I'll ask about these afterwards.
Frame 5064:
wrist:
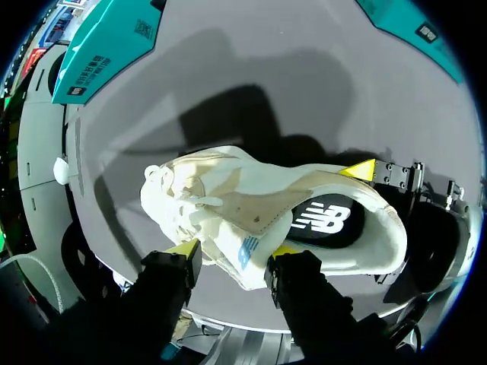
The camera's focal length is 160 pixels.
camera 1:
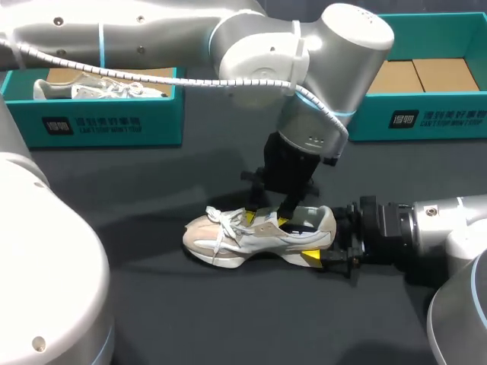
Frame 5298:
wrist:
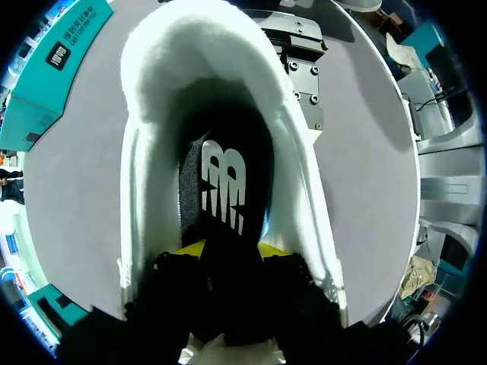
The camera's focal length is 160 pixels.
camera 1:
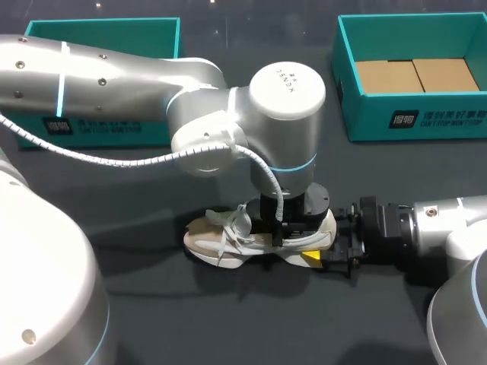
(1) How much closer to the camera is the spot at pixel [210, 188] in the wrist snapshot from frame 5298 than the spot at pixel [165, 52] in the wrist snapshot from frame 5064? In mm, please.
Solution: 97
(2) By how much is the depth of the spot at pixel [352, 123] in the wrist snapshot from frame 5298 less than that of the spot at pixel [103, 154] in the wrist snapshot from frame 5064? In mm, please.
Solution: 141
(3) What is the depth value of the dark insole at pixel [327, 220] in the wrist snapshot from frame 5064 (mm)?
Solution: 137
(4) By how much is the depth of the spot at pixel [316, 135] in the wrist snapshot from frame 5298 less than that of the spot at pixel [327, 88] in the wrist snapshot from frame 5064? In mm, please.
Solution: 66
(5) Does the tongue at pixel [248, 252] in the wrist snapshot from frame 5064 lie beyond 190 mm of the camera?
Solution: nope
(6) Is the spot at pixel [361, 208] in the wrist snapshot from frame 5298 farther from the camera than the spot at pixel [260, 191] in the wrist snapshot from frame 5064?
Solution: yep
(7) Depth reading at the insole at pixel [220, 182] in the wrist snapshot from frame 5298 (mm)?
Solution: 92
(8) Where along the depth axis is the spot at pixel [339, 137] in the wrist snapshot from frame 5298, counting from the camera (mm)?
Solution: 141
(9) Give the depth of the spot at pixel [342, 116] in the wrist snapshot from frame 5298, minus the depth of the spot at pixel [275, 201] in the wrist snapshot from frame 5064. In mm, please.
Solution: 43
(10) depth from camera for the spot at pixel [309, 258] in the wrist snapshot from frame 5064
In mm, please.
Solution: 77
